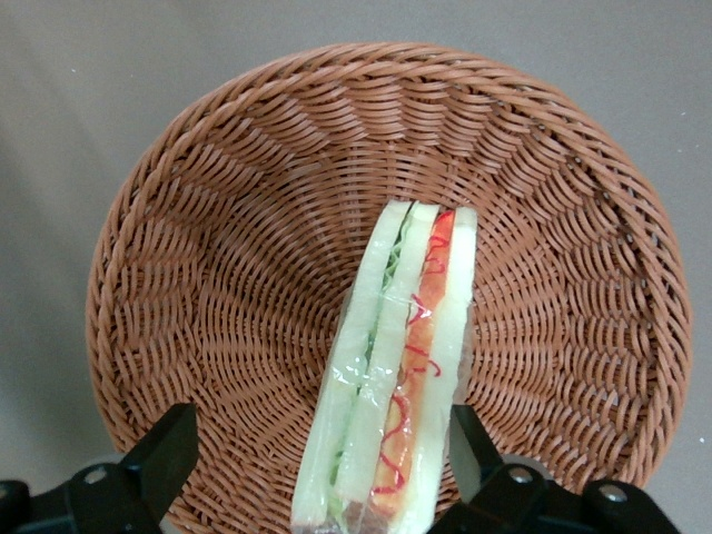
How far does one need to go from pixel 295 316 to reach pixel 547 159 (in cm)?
15.6

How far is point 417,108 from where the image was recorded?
0.205 meters

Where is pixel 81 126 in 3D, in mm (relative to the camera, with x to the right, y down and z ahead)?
(-163, -86, 252)

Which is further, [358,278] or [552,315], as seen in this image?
[552,315]

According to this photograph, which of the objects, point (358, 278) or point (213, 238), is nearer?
point (358, 278)

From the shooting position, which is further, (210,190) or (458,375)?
(210,190)

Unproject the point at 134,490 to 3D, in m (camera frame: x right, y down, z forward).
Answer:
(-0.056, 0.054, 0.107)

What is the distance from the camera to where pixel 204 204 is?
0.748 feet

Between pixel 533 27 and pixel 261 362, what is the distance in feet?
0.783

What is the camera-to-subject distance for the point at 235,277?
0.249m

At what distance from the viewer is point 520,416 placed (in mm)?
253

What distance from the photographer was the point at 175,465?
0.429ft

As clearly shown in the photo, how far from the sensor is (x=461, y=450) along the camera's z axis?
13.0 cm

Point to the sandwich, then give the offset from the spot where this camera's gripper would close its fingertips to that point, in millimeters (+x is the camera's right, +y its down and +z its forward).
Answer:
[401, 366], offset (28, -16, 4)

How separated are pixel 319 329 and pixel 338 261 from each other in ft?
0.137

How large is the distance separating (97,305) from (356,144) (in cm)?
15.7

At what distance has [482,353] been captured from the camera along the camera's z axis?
0.244 meters

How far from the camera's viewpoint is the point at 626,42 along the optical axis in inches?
8.84
